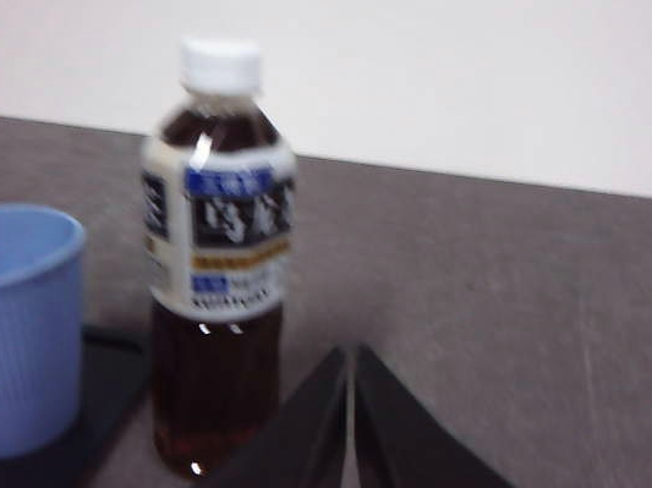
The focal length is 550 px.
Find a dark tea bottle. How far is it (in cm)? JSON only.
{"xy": [218, 258], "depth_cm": 21.6}
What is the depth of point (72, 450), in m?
0.276
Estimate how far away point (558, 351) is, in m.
0.405
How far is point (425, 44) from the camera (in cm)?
65.4
